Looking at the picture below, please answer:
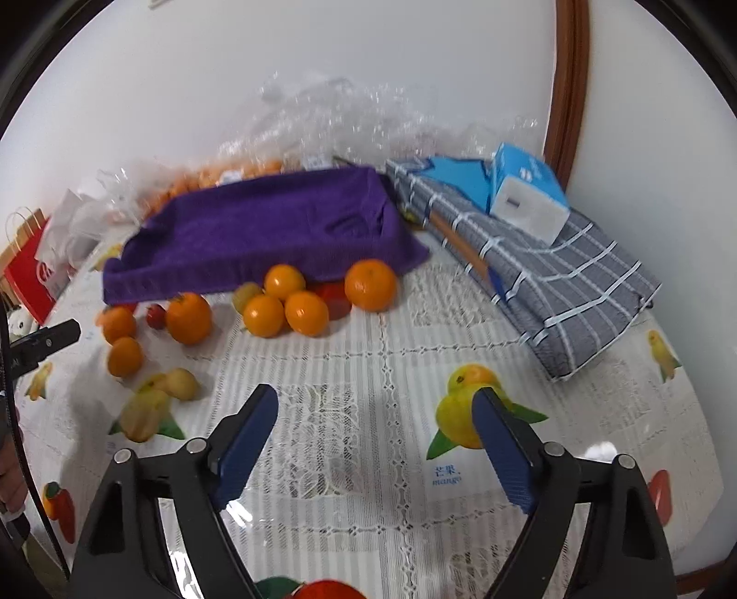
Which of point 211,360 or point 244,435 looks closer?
point 244,435

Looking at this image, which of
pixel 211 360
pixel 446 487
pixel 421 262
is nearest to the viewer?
pixel 446 487

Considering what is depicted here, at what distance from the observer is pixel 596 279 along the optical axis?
0.760 ft

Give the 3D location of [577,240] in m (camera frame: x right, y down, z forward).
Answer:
(0.255, -0.091, 0.280)

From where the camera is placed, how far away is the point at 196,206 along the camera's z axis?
0.354 metres

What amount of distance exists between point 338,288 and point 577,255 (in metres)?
0.272

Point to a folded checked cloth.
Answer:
(544, 277)

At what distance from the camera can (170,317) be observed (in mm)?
184

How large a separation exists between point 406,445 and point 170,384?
16.7 cm

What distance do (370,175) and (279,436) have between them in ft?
1.081

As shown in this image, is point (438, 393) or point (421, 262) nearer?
point (438, 393)

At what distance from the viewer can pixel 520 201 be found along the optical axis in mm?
262

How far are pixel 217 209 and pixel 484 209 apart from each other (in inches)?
14.61

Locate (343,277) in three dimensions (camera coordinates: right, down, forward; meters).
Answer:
(-0.027, -0.031, 0.247)

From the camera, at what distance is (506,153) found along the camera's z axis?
0.303 meters

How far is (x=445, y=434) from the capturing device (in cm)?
15.7

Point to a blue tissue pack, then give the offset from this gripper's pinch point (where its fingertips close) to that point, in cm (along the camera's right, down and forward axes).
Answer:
(528, 191), offset (16.3, -16.6, 12.1)

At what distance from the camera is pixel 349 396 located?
17.8 centimetres

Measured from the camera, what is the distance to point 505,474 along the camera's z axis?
0.074 meters
